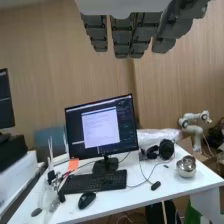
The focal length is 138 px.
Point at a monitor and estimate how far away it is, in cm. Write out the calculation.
Position in the image: (101, 126)
Endpoints: (67, 138), (136, 130)
Apparent size = √((136 - 67)² + (138 - 130)²) = 69 px
Actual size ≈ 53.0 cm
Distance = focal length · actual size / apparent size = 138 · 53.0 / 69 = 106.0 cm
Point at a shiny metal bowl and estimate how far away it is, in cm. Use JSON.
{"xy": [186, 168], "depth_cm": 80.3}
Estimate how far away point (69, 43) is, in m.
2.605
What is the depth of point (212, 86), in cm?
273.3
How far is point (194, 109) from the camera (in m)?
2.707
